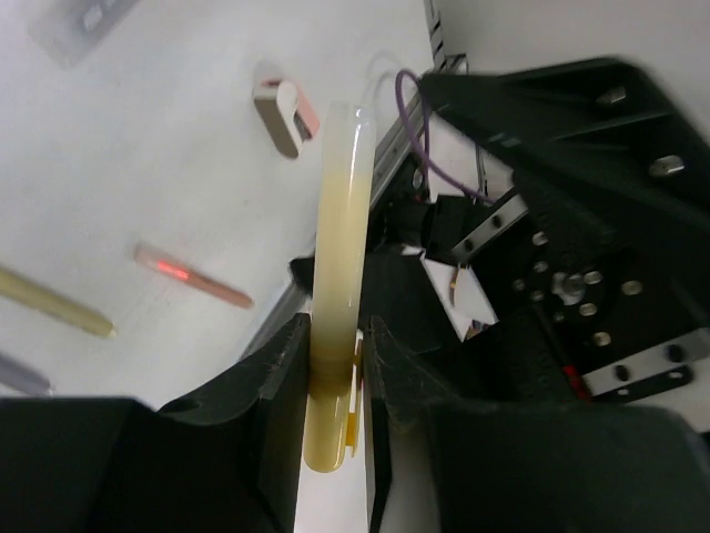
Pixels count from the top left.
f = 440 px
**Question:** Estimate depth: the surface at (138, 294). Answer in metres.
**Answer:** about 0.297m

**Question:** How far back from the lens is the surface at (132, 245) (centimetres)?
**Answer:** about 28.6cm

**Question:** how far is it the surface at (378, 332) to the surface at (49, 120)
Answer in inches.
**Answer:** about 8.8in

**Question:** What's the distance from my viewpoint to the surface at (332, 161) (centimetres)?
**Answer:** about 11.5cm

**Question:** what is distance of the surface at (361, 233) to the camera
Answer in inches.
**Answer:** about 4.8in

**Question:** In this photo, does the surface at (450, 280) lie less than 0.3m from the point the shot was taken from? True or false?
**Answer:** false

